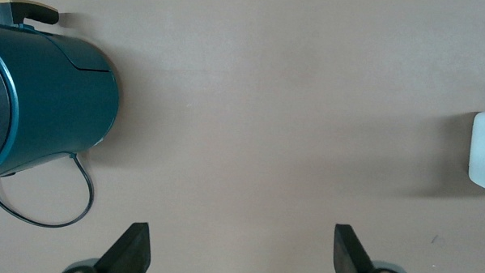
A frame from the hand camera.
How far am I from the large dark teal cylinder, measured at the fingertips?
Options: 0.428 m | 0.796 m
0.428 m

